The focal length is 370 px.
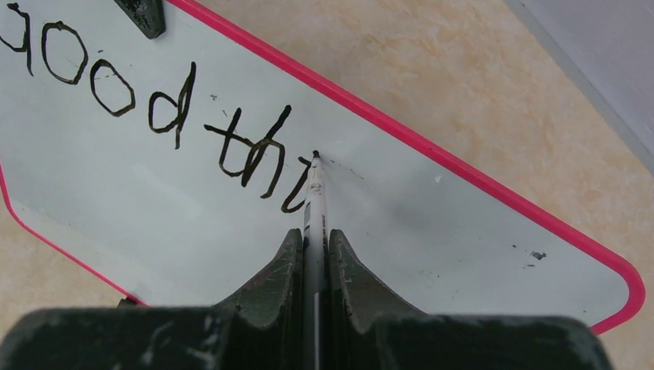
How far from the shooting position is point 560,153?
17.15 inches

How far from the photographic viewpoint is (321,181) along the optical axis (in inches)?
6.83

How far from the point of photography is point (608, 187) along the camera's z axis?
435 millimetres

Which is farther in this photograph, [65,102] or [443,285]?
[65,102]

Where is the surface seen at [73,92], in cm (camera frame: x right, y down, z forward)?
(-16.2, -5.9, 23.2)

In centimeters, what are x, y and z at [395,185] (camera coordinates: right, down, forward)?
(3.4, 0.0, 18.1)

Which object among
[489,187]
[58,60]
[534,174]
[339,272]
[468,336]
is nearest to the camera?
[468,336]

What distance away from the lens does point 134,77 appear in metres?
0.21

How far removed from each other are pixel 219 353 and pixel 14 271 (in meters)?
0.47

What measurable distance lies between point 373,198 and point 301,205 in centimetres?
4.4

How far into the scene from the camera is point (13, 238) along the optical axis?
0.38 metres

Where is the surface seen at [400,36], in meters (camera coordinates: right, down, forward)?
(0.089, -0.181, 0.442)

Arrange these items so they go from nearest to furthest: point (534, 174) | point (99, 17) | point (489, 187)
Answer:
point (489, 187) → point (99, 17) → point (534, 174)

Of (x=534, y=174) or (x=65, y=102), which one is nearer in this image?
(x=65, y=102)

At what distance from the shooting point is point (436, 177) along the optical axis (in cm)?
17.1

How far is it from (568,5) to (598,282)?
442mm

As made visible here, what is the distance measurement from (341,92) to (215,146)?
0.281 ft

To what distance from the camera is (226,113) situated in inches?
7.69

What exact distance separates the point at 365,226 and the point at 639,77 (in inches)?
19.05

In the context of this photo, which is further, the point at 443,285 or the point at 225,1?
the point at 225,1

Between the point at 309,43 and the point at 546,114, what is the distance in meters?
0.30

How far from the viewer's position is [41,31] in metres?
0.22

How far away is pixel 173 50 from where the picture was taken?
18.7cm
